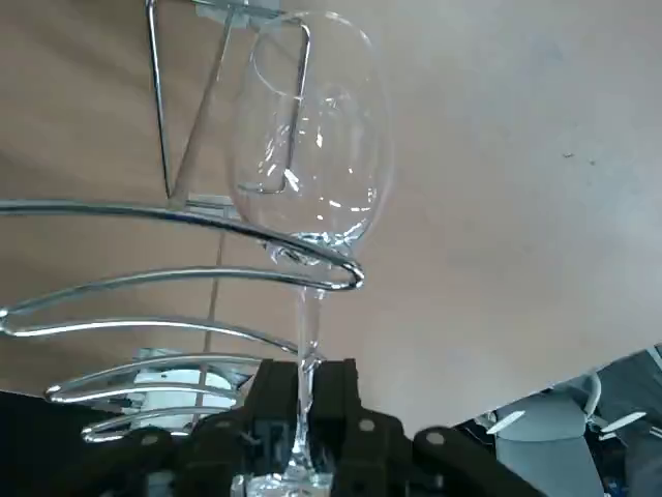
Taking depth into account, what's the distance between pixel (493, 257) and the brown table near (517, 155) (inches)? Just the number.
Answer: 6.3
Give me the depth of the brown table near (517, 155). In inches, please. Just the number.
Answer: 16.3
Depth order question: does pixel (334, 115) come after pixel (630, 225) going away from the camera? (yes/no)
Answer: no
